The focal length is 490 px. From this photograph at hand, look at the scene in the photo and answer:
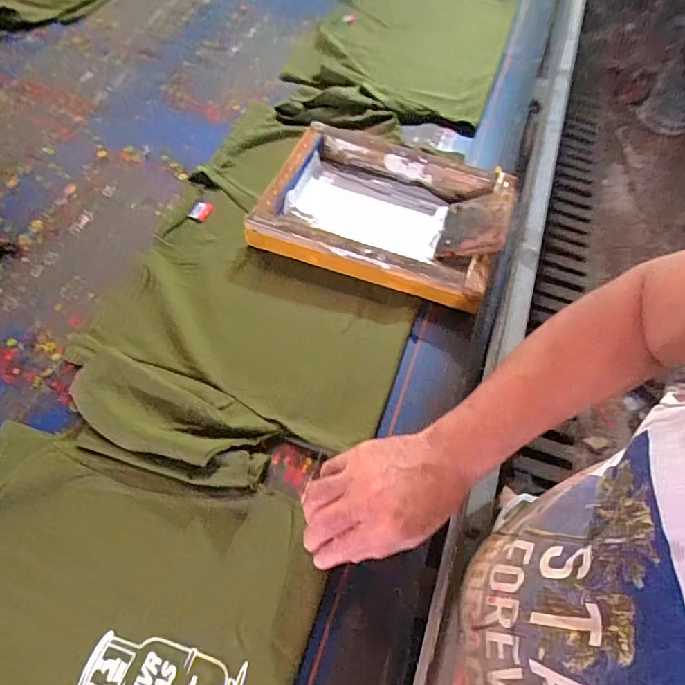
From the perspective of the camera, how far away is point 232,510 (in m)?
0.476

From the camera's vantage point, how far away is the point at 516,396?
0.434m

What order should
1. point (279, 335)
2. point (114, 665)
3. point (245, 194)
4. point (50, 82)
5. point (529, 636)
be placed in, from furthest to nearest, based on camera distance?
point (50, 82)
point (245, 194)
point (279, 335)
point (114, 665)
point (529, 636)

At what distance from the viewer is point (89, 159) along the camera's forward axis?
0.731 m

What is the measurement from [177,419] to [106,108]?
0.572 metres

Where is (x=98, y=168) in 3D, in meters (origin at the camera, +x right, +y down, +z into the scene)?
(-0.346, -0.247, 0.724)

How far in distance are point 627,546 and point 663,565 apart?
0.025 metres

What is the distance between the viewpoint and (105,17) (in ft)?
3.029

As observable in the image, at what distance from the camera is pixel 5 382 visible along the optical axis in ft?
1.800

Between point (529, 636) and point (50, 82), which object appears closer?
point (529, 636)

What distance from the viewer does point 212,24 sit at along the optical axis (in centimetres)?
94.1

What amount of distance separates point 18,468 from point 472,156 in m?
0.808

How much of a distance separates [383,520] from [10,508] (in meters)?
0.351

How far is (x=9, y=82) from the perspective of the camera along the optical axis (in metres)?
0.815

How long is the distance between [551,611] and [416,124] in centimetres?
73.2

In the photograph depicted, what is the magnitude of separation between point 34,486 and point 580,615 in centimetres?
48.1

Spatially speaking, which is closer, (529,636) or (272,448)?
(529,636)

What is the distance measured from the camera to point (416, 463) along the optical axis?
42.2 cm

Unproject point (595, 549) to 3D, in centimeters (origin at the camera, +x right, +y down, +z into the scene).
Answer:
(15.7, 12.9, 29.4)

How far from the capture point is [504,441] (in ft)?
1.414

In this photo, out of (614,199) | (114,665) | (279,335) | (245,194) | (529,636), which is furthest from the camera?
(614,199)

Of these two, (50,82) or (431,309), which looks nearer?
(431,309)

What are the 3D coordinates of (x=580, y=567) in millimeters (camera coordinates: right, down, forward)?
(152, 143, 302)
